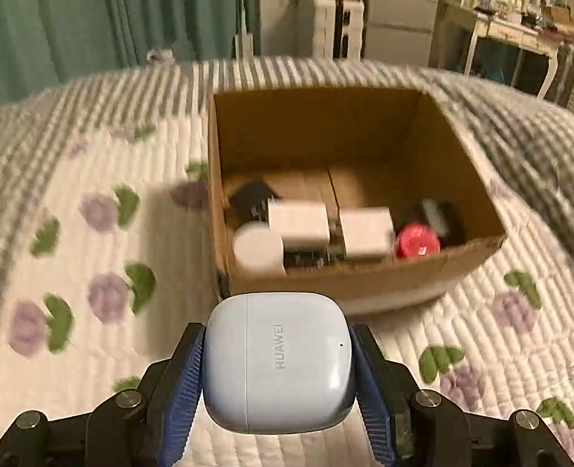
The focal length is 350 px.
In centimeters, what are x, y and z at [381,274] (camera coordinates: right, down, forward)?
(6.0, 2.6, 21.6)

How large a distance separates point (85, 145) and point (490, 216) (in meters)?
0.451

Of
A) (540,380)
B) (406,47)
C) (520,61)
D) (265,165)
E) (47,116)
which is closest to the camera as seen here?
(540,380)

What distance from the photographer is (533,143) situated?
386 mm

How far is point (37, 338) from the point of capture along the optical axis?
0.213m

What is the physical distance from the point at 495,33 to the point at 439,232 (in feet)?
6.441

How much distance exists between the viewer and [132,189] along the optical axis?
0.351 m

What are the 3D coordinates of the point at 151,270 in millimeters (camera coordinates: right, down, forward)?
(-122, 33, 298)

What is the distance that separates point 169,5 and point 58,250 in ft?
6.801

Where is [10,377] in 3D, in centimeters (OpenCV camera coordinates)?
(-20.0, 10.3, 17.9)

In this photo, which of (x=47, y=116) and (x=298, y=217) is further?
(x=47, y=116)

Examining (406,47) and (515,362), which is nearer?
(515,362)

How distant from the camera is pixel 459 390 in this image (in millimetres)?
254

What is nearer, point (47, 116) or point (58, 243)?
point (58, 243)

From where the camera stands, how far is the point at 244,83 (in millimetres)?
496

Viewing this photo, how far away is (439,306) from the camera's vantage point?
1.023ft

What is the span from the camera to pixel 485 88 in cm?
52.2

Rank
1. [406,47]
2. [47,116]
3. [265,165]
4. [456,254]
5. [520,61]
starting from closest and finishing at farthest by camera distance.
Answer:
[456,254] → [265,165] → [47,116] → [406,47] → [520,61]

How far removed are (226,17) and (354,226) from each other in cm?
206.4

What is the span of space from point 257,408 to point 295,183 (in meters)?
0.302

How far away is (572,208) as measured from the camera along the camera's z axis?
1.058ft

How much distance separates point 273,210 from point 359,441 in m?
0.201

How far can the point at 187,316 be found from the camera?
27.9 cm
